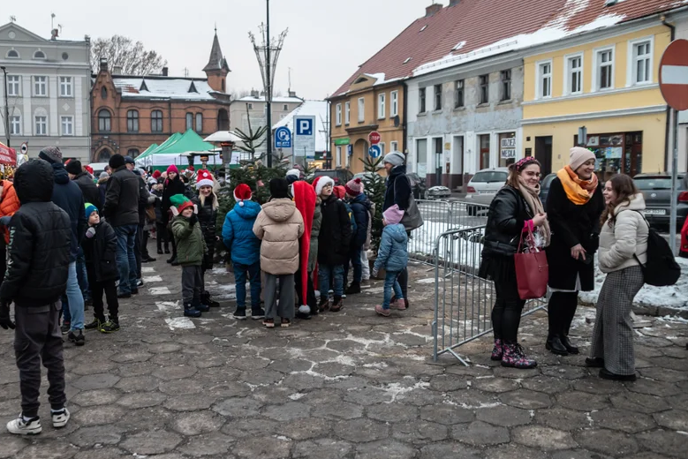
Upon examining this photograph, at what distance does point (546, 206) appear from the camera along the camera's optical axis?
237 inches

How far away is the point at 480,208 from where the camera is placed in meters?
10.7

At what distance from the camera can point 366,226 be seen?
348 inches

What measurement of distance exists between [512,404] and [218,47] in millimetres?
71999

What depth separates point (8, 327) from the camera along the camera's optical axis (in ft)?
22.9

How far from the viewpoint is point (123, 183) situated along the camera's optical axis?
8963mm

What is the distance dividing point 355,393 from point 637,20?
24.0 metres

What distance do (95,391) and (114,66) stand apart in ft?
213

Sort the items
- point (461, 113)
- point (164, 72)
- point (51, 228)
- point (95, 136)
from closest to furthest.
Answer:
1. point (51, 228)
2. point (461, 113)
3. point (95, 136)
4. point (164, 72)

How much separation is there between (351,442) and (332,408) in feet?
2.01

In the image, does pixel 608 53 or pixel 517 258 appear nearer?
pixel 517 258

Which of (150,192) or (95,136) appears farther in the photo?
(95,136)

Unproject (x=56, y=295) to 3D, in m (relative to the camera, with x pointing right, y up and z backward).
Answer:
(-2.06, -0.47, -4.34)

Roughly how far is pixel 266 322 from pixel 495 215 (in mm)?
3062

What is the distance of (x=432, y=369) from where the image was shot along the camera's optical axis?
5749 mm

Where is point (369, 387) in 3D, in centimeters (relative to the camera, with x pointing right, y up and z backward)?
(21, -132, -525)

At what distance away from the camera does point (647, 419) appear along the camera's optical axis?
4626 mm

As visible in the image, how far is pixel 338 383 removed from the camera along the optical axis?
535 cm

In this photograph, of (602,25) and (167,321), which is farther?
(602,25)

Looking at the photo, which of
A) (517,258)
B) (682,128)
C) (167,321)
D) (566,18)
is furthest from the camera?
(566,18)

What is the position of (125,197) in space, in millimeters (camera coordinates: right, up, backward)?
(-3269, 483, -9105)

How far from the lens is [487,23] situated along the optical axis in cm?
3566

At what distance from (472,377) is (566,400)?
2.68ft
